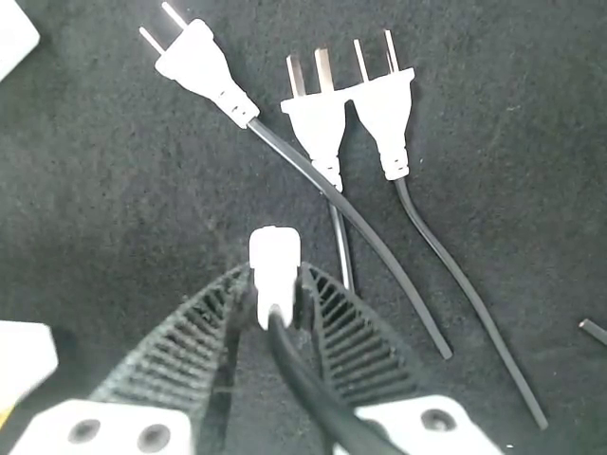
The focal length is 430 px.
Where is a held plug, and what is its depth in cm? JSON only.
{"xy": [274, 255], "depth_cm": 12.5}
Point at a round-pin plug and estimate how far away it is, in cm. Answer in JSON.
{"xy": [195, 63], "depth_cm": 15.7}
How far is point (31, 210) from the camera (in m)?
0.184
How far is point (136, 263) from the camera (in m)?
0.185
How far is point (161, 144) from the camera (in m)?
0.175
